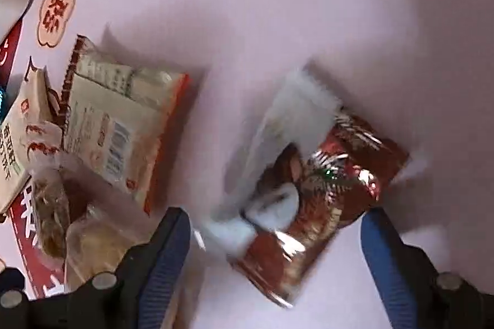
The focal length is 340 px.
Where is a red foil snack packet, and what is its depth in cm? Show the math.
Pixel: (307, 184)
Edge pixels: (248, 154), (341, 227)
Span in the image = sqrt((341 - 248)^2 + (227 - 154)^2) = 118 px
Physical span ≈ 4.2 cm
Depth = focal length * physical span / span in the image = 340 * 4.2 / 118 = 12.1 cm
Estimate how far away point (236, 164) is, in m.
0.141
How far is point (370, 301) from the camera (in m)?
0.118
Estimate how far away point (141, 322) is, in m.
0.066
